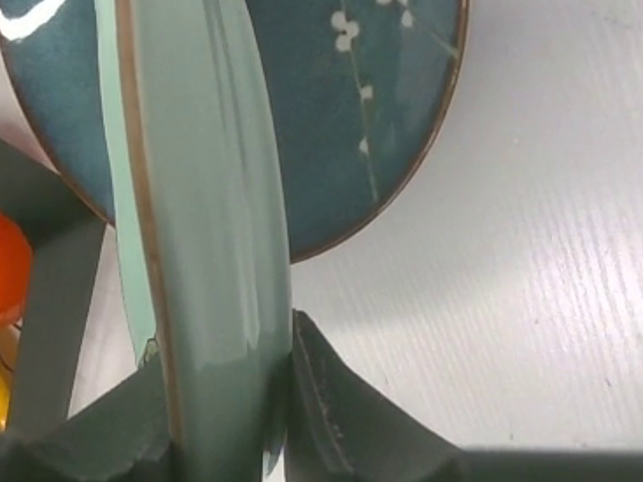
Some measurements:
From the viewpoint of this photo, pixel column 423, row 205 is 27.9 cm away.
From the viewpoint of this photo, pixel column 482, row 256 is 27.6 cm away.
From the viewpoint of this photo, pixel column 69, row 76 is 30.8 cm away.
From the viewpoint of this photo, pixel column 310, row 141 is 27.4 cm away.
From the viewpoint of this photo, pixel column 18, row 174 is 31.3 cm away.
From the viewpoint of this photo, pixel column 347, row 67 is 26.1 cm away.
